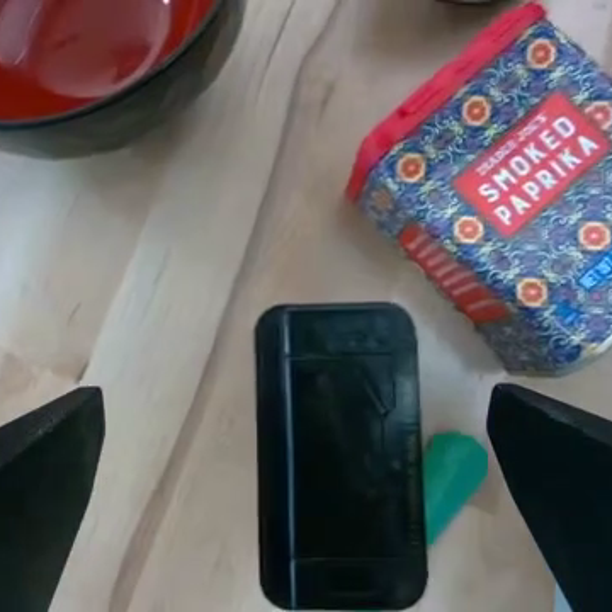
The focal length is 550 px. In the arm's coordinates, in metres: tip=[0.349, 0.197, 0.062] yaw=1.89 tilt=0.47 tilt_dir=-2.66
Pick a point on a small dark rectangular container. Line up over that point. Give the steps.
Small dark rectangular container: at (337, 449)
Spot straight below the gripper: (298, 407)
Error right in the picture: about 0.007 m
Error up in the picture: about -0.008 m
Picture right, in the arm's axes = (cos(yaw), sin(yaw)) = (cos(1.89), sin(1.89)) = (-0.314, 0.949)
Picture up, in the arm's axes = (-sin(yaw), cos(yaw)) = (-0.949, -0.314)
Move = error right * picture right + error up * picture up = 0.007 * (-0.314, 0.949) + (-0.008) * (-0.949, -0.314) = (0.005, 0.009) m
Target = tip + move = (0.349, 0.197) + (0.005, 0.009) = (0.354, 0.206) m
Distance to move = sqrt(0.005^2 + 0.009^2) = 0.010 m
Lined up to begin with (within 0.02 m)? 0.010 < 0.02, so yes
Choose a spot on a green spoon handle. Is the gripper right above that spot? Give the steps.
Green spoon handle: at (456, 476)
Spot straight below the gripper: (298, 407)
Error right in the picture: about 0.050 m
Error up in the picture: about -0.026 m
Picture right, in the arm's axes = (cos(yaw), sin(yaw)) = (cos(1.89), sin(1.89)) = (-0.314, 0.949)
Picture up, in the arm's axes = (-sin(yaw), cos(yaw)) = (-0.949, -0.314)
Move = error right * picture right + error up * picture up = 0.050 * (-0.314, 0.949) + (-0.026) * (-0.949, -0.314) = (0.009, 0.056) m
Target = tip + move = (0.349, 0.197) + (0.009, 0.056) = (0.358, 0.253) m
Distance to move = sqrt(0.009^2 + 0.056^2) = 0.057 m
Lined up (within 0.02 m)? 0.057 >= 0.02, so no
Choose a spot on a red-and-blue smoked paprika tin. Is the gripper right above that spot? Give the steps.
Red-and-blue smoked paprika tin: at (549, 189)
Spot straight below the gripper: (298, 407)
Error right in the picture: about 0.065 m
Error up in the picture: about 0.054 m
Picture right, in the arm's axes = (cos(yaw), sin(yaw)) = (cos(1.89), sin(1.89)) = (-0.314, 0.949)
Picture up, in the arm's axes = (-sin(yaw), cos(yaw)) = (-0.949, -0.314)
Move = error right * picture right + error up * picture up = 0.065 * (-0.314, 0.949) + 0.054 * (-0.949, -0.314) = (-0.072, 0.045) m
Target = tip + move = (0.349, 0.197) + (-0.072, 0.045) = (0.277, 0.242) m
Distance to move = sqrt((-0.072)^2 + 0.045^2) = 0.085 m
Lined up (within 0.02 m)? 0.085 >= 0.02, so no
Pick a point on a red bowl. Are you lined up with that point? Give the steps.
Red bowl: at (24, 53)
Spot straight below the gripper: (298, 407)
Error right in the picture: about -0.080 m
Error up in the picture: about 0.101 m
Picture right, in the arm's axes = (cos(yaw), sin(yaw)) = (cos(1.89), sin(1.89)) = (-0.314, 0.949)
Picture up, in the arm's axes = (-sin(yaw), cos(yaw)) = (-0.949, -0.314)
Move = error right * picture right + error up * picture up = -0.080 * (-0.314, 0.949) + 0.101 * (-0.949, -0.314) = (-0.071, -0.108) m
Target = tip + move = (0.349, 0.197) + (-0.071, -0.108) = (0.278, 0.089) m
Distance to move = sqrt((-0.071)^2 + (-0.108)^2) = 0.129 m
Lined up (within 0.02 m)? 0.129 >= 0.02, so no
